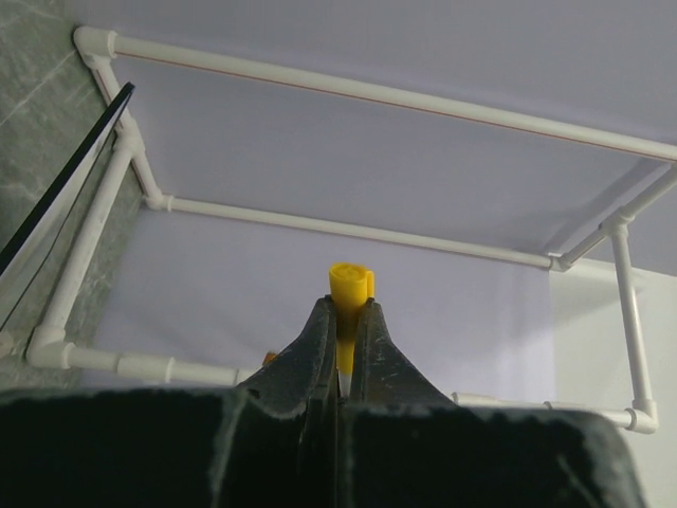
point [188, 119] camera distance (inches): 29.1
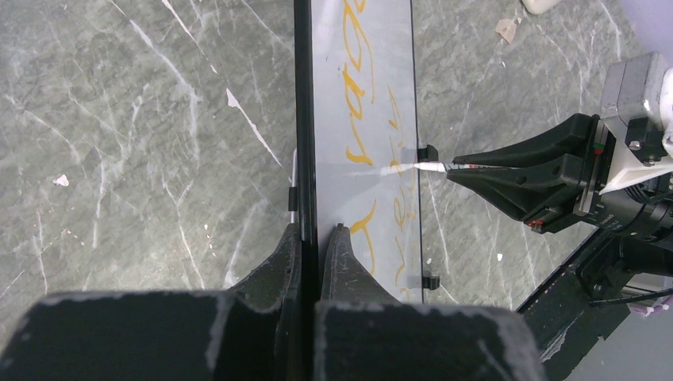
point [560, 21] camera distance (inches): 19.9
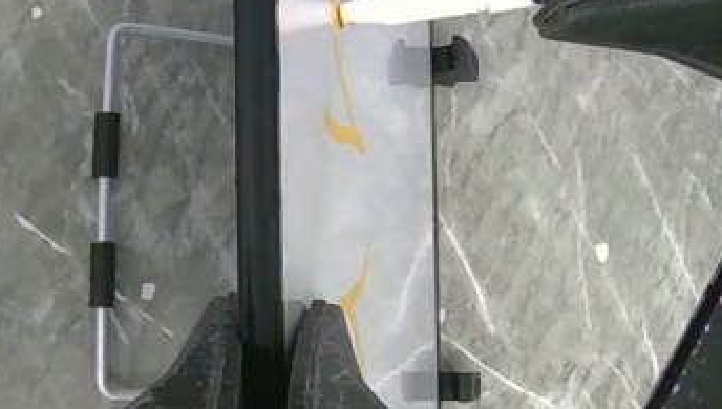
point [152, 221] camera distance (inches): 14.8
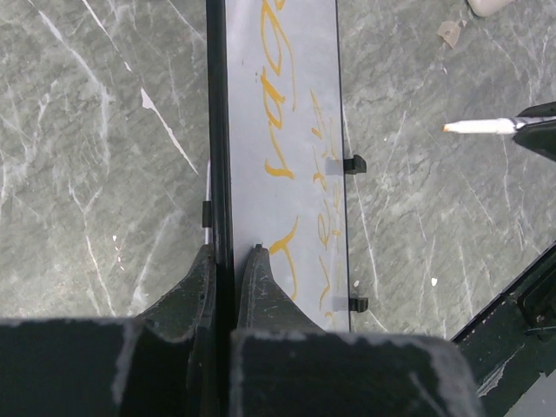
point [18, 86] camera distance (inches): 12.7
